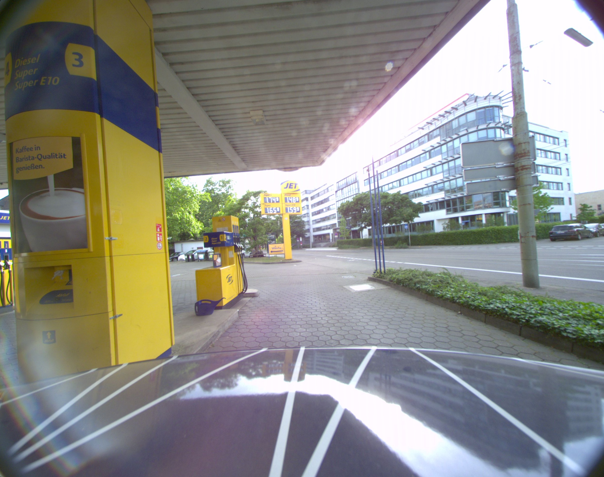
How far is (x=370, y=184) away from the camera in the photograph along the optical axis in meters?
8.53

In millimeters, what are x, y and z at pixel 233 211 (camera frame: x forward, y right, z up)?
(25667, -8423, 3527)

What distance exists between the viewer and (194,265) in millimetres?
22476

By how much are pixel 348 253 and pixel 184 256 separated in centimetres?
2187

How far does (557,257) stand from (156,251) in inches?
753

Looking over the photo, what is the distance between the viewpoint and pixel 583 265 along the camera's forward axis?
30.7 feet

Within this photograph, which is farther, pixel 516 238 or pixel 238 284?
pixel 516 238

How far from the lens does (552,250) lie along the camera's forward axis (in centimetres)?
1518

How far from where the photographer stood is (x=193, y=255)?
27371 mm

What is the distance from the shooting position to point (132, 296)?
7.36ft

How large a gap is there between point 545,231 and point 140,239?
123 feet

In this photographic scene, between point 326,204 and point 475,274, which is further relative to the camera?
point 326,204

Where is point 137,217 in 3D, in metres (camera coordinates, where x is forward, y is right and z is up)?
(2.39, -1.87, 0.26)

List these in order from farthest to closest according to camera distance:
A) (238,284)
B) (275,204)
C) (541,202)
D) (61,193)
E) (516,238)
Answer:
1. (541,202)
2. (516,238)
3. (275,204)
4. (238,284)
5. (61,193)

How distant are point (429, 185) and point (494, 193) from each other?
121 ft

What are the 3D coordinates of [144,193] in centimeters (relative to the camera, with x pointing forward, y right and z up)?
(250, -187, 56)

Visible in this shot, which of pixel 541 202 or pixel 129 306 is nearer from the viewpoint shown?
pixel 129 306

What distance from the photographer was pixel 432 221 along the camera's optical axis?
41357mm

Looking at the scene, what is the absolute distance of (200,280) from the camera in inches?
182

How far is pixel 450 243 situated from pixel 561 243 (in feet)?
30.1

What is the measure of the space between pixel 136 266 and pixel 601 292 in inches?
430

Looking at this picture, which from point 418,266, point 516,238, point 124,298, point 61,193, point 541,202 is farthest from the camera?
point 541,202

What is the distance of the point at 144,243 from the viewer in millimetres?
2453
